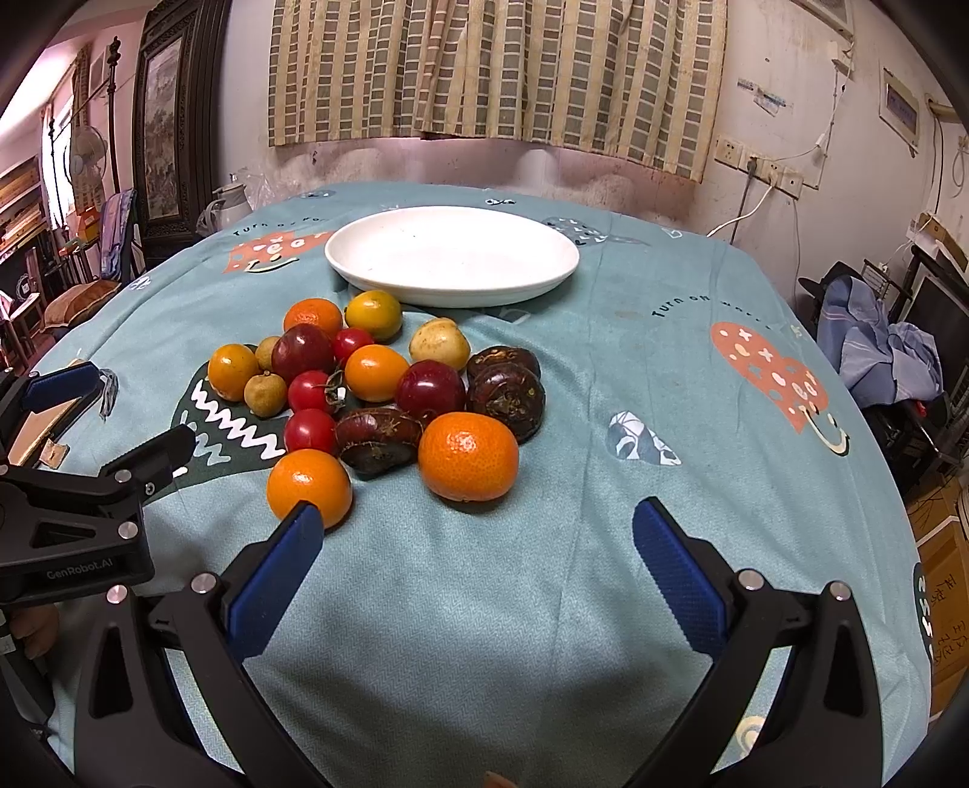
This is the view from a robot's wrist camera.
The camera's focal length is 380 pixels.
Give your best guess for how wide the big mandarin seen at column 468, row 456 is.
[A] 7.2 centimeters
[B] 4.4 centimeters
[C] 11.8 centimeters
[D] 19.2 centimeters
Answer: B
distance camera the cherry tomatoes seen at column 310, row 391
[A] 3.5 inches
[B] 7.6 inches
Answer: B
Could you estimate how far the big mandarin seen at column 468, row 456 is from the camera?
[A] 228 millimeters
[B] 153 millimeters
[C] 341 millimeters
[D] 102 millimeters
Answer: B
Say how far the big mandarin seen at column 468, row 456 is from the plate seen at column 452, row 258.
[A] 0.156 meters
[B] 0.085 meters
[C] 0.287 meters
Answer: C
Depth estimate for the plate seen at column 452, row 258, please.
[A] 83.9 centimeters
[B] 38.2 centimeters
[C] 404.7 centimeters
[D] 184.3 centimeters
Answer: B
